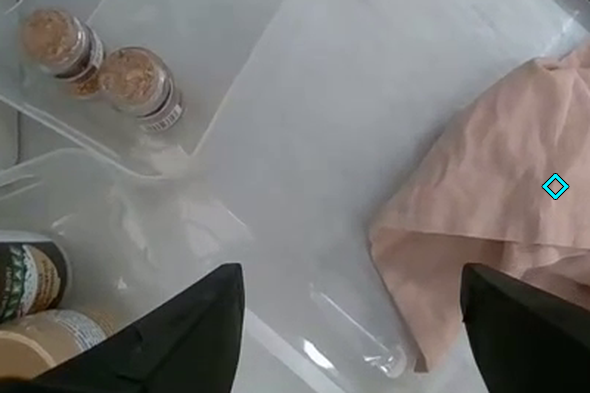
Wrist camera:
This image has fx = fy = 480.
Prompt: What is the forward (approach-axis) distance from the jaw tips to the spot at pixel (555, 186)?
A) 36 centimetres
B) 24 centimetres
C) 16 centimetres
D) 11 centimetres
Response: C

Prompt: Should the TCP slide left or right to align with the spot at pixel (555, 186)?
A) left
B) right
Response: B

